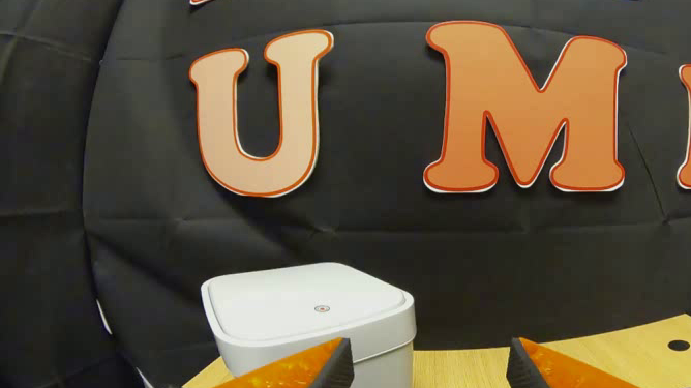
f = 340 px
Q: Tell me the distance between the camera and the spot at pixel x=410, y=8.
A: 48cm
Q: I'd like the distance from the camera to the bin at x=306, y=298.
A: 34cm
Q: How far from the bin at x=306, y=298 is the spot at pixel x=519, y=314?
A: 44cm
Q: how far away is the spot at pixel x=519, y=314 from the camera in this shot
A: 53cm
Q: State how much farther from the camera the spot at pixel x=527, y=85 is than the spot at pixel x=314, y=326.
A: 16cm
